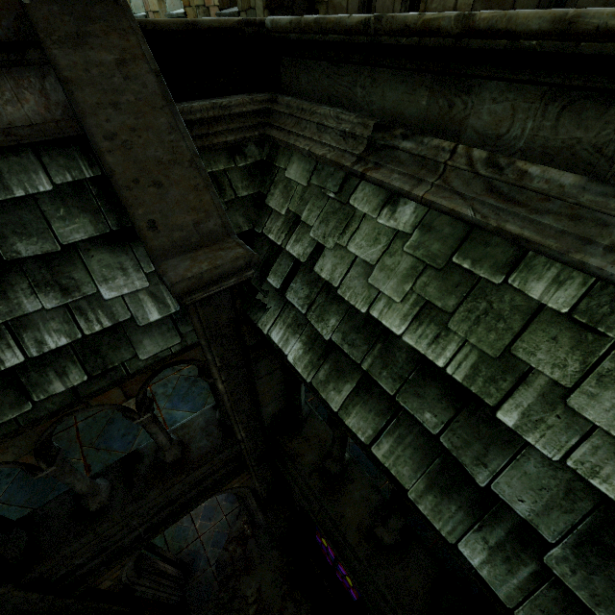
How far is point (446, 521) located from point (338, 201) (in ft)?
8.07

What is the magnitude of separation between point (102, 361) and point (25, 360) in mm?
521

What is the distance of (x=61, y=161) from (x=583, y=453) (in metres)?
4.15

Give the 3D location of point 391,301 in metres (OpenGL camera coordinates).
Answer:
(0.62, 0.05, -2.27)

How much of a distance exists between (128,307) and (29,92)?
1.88 meters

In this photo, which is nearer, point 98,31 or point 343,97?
point 98,31

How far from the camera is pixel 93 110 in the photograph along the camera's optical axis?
225cm

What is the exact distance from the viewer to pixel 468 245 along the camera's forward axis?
2.00 meters

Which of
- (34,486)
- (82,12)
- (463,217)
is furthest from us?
(34,486)

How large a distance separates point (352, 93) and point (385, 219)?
132 centimetres

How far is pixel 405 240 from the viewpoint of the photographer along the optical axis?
2.28 metres

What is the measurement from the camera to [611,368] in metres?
1.51

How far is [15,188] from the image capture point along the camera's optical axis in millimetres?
2488

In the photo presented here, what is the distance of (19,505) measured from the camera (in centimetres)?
489

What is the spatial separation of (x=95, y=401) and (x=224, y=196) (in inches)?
97.8

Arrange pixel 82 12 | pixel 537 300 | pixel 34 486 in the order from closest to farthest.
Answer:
pixel 537 300 → pixel 82 12 → pixel 34 486

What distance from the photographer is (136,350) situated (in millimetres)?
2820

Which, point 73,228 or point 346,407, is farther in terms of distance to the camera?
point 73,228

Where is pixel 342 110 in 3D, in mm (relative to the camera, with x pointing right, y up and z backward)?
(331, 1866, -2906)

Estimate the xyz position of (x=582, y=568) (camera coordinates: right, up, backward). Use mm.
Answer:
(1310, -1241, -1463)

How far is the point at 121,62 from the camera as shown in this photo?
7.74 ft

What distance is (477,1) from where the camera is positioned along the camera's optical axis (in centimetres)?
429
